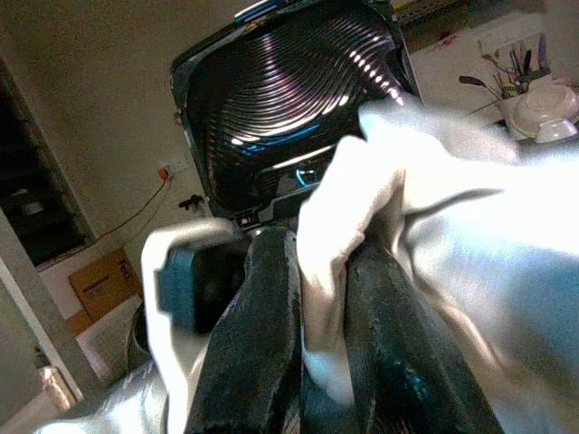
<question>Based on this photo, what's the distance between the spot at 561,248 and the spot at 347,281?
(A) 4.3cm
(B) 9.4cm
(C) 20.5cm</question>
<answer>(A) 4.3cm</answer>
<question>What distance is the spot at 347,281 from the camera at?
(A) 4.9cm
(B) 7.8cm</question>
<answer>(B) 7.8cm</answer>
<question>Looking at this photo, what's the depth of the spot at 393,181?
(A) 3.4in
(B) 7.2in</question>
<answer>(A) 3.4in</answer>
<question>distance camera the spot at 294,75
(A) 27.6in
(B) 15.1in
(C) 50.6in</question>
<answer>(A) 27.6in</answer>
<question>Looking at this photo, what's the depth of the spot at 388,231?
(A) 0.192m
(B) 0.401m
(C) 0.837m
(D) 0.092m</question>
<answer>(D) 0.092m</answer>
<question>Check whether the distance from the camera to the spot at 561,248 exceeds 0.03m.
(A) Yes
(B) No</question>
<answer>(A) Yes</answer>
